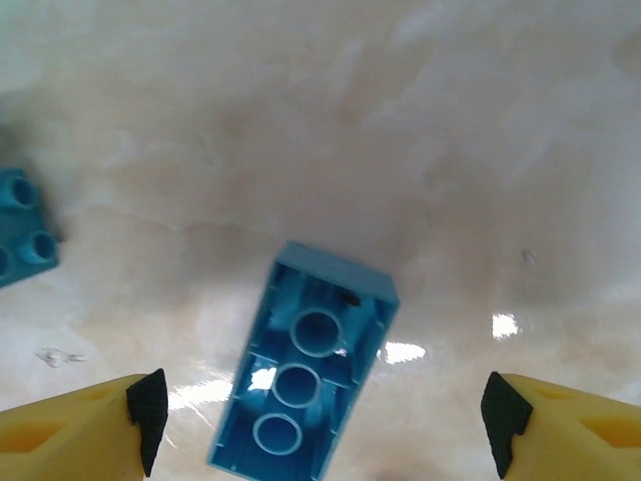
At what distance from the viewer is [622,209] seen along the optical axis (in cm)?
10.6

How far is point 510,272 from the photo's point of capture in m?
0.112

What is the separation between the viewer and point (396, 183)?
0.109m

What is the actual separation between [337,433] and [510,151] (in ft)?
0.288

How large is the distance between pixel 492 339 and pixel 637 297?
41 millimetres

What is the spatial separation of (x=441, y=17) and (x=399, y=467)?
5.34 inches

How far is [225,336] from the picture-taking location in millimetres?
124

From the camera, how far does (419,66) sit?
4.02 inches

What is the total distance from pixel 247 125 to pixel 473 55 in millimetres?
62

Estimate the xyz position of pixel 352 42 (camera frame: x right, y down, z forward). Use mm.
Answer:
(8, -53, 102)

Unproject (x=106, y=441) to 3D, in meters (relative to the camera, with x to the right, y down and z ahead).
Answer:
(-0.039, 0.036, 0.071)

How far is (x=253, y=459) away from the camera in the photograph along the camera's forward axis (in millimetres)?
111

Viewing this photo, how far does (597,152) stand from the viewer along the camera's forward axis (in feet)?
0.339

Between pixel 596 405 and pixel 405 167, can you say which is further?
pixel 405 167

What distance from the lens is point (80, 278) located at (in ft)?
0.407

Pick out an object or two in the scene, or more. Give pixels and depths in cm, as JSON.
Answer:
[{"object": "counter", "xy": [451, 149], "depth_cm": 10.6}, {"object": "blue lego", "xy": [305, 376], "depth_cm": 10.6}]
